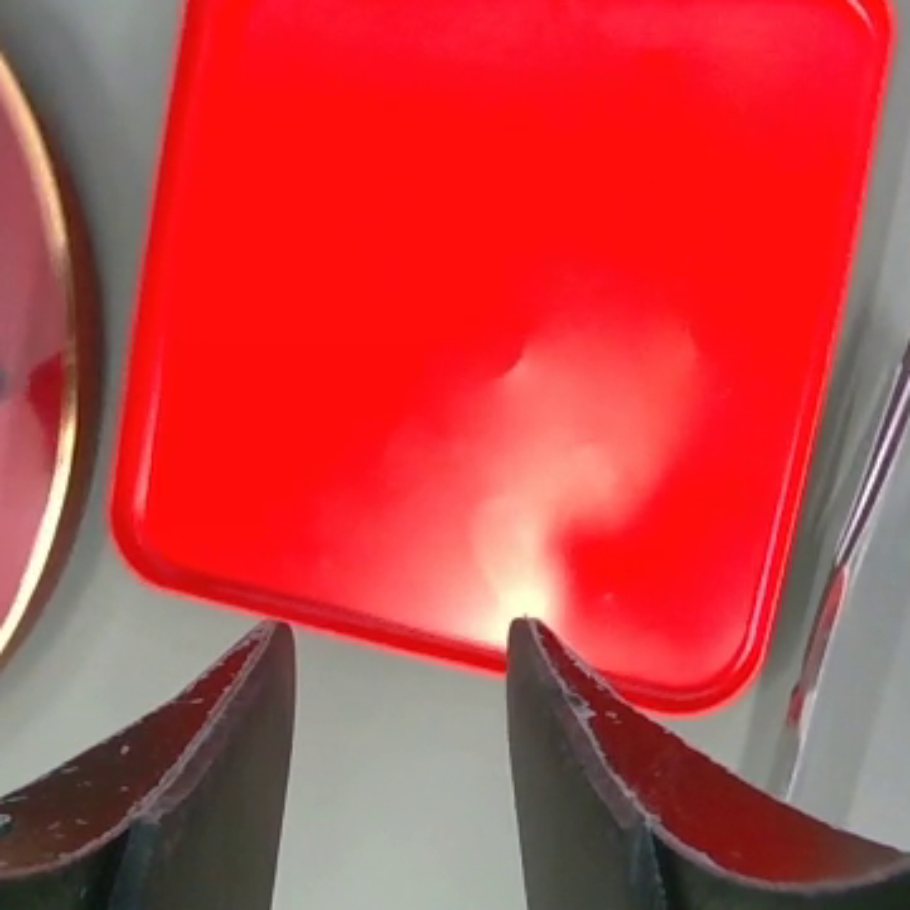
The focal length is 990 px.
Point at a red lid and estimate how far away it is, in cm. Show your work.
Position in the image: (510, 197)
Endpoints: (153, 223), (833, 345)
Size in the image = √((833 − 153)² + (345 − 223)²) = 691 px
Real size ≈ 19.1 cm
Distance from the camera = focal length × real size ÷ size in the image = 990 × 19.1 ÷ 691 = 27.4 cm
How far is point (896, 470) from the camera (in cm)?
23.6
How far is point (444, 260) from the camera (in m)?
0.265
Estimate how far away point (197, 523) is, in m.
0.291
